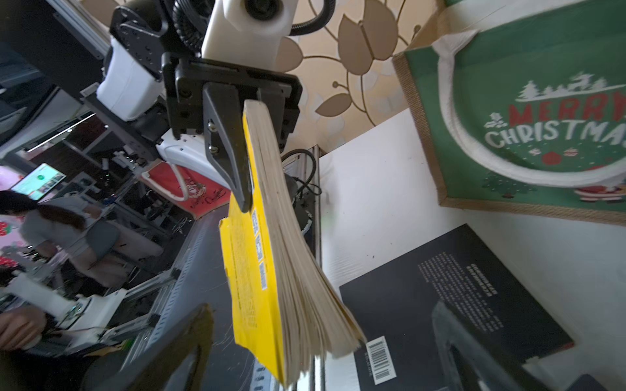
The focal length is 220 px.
To hold on to the canvas bag @ (x=514, y=117) with a single half-width crop, which side should I cut away, left or right?
A) left
B) right
A)
Sorting the image centre and the dark book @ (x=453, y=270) by x ascending, which comes first, the object or the centre?
A) the object
B) the centre
B)
